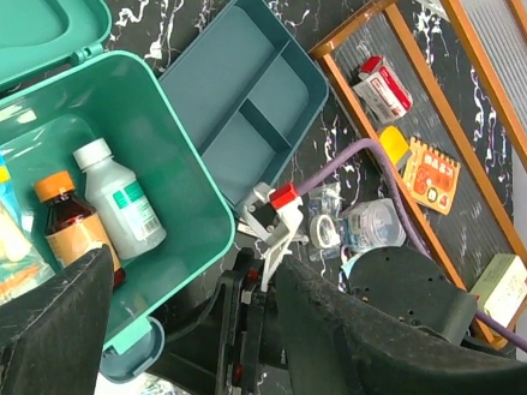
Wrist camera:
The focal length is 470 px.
The longest side of the red-white box at (381, 89) is approximately 0.080 m.
The width across the red-white box at (381, 89) works out to 0.048 m.
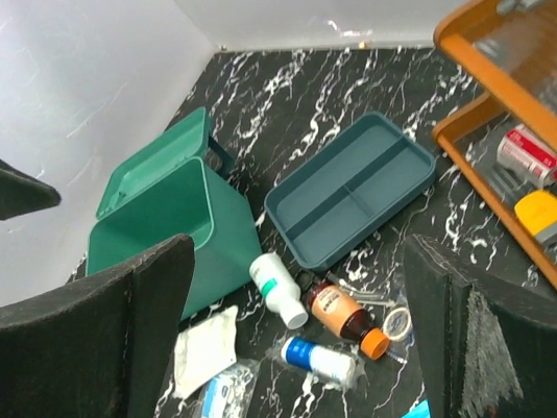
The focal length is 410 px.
The longest side of the brown bottle at (334, 308) is approximately 0.107 m.
The width across the brown bottle at (334, 308) works out to 0.040 m.
